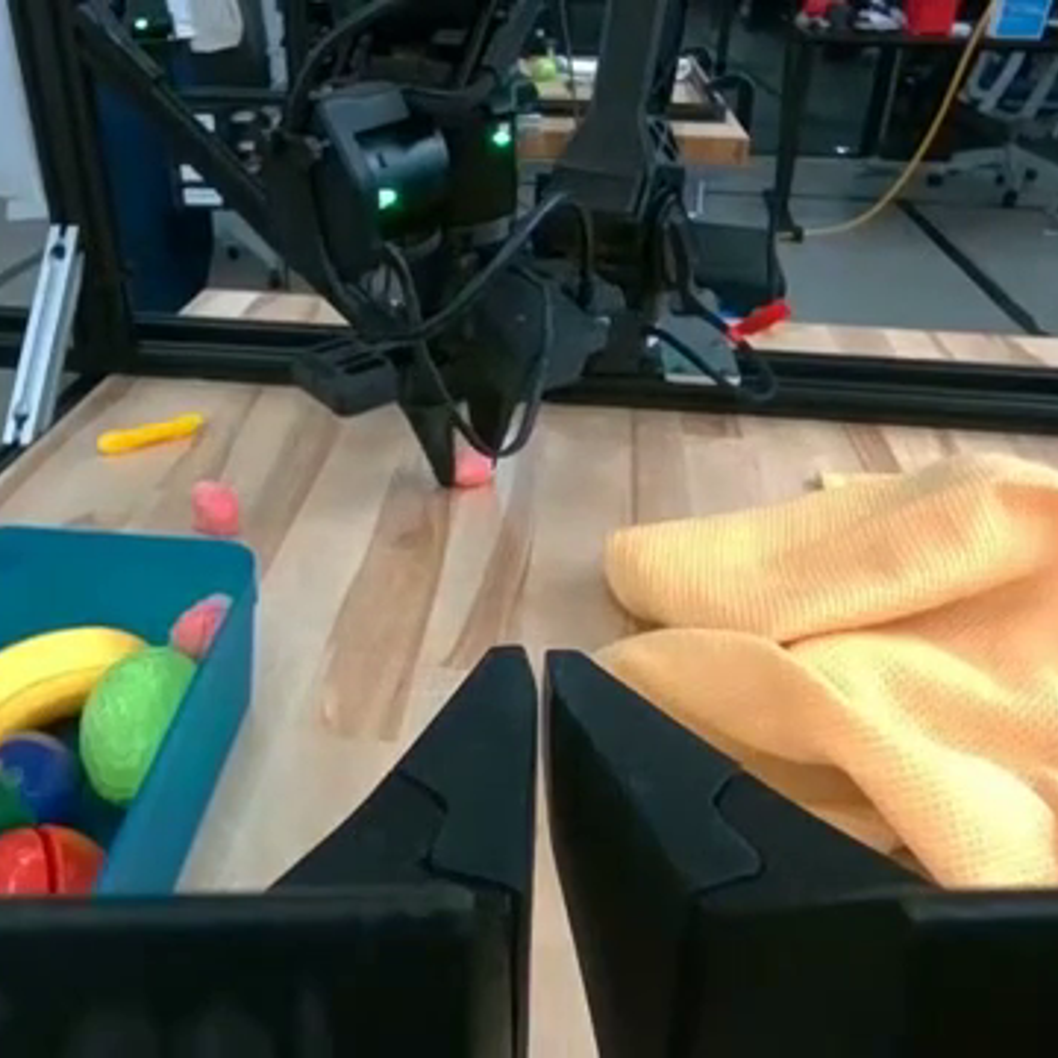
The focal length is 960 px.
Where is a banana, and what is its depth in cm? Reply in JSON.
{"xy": [24, 689], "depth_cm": 35.6}
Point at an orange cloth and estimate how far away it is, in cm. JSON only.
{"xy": [985, 645], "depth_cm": 40.3}
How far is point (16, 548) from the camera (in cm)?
39.3
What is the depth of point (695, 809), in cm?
6.9
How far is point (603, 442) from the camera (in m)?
0.61
